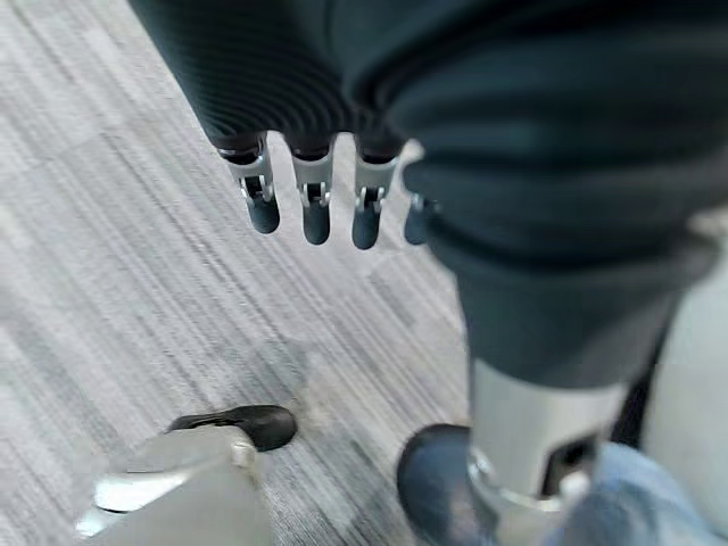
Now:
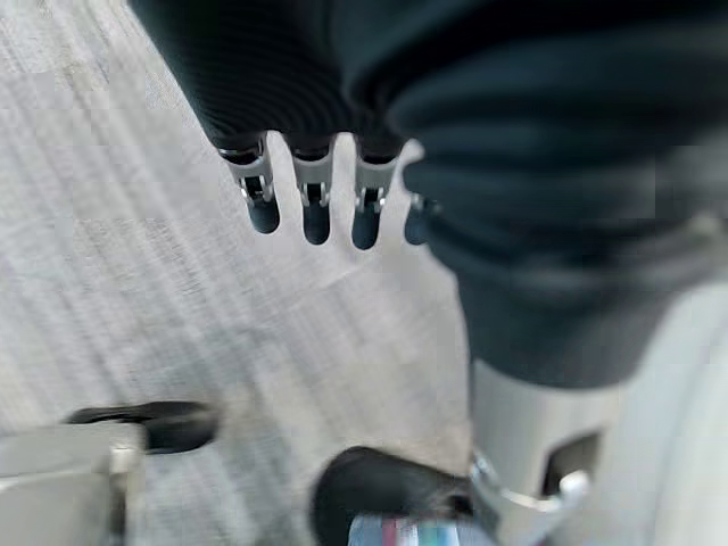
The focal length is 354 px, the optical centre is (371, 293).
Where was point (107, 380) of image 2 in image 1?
[194, 391]
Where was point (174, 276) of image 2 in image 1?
[230, 293]
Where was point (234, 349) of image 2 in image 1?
[294, 349]
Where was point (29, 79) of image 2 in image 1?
[76, 148]
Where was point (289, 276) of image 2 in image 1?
[329, 274]
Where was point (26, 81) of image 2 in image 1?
[74, 150]
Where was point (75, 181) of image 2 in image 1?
[133, 228]
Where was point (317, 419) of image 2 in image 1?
[381, 401]
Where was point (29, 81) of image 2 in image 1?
[76, 150]
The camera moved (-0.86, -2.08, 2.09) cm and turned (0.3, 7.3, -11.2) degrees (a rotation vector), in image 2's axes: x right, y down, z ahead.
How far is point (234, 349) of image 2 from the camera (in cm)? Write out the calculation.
Match in image 1: (294, 349)
Lens distortion: small
With the camera's turn undone = (294, 349) rotated by (-0.3, -7.3, 11.2) degrees = (235, 332)
Disparity in y = 332 − 349 = -17 px
Pixels from centre = 332 − 293 = 39 px
Depth = (focal length × move down − pixels from centre × move ahead) / disparity = (354 × (-2.08) − 39 × 2.09) / (-17) = (-736.32 − 81.51) / (-17) = -817.83 / (-17) = 48.1 cm
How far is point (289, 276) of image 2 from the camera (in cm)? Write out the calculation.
Match in image 1: (329, 274)
Lens distortion: small
With the camera's turn undone = (329, 274) rotated by (-0.3, -7.3, 11.2) degrees = (287, 263)
Disparity in y = 263 − 276 = -13 px
Pixels from centre = 263 − 293 = -30 px
Depth = (focal length × move down − pixels from centre × move ahead) / disparity = (354 × (-2.08) − (-30) × 2.09) / (-13) = (-736.32 − (-62.7)) / (-13) = -673.62 / (-13) = 51.8 cm
